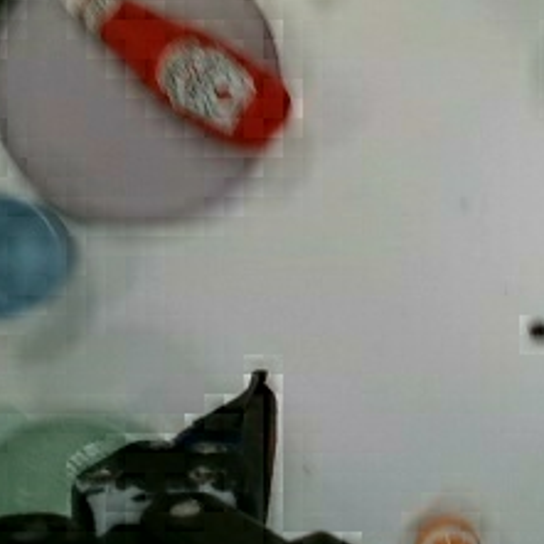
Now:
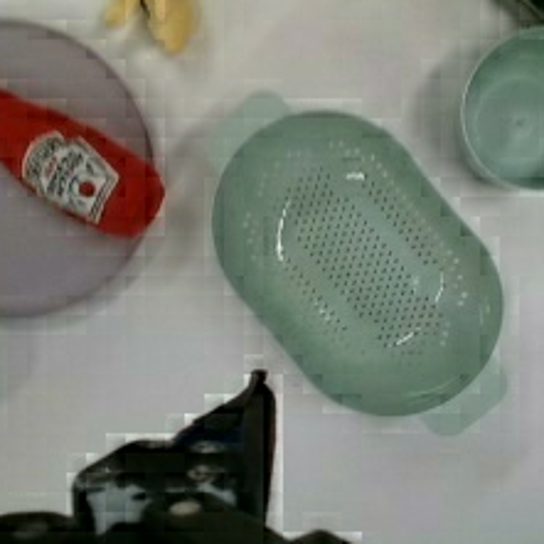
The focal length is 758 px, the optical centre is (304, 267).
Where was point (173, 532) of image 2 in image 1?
on the gripper
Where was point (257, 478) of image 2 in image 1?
on the gripper
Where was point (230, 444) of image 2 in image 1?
on the gripper
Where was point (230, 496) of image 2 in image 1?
on the gripper
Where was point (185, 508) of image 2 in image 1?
on the gripper
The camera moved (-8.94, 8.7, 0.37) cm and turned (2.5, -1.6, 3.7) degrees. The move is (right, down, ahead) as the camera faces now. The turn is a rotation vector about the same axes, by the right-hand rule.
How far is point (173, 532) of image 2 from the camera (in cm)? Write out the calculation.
Match in image 1: it moves with the camera, so can't triangulate
Depth by eye ≈ 9.7 cm
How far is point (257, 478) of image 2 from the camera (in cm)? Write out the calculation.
Match in image 1: it moves with the camera, so can't triangulate
Depth by eye ≈ 12.0 cm
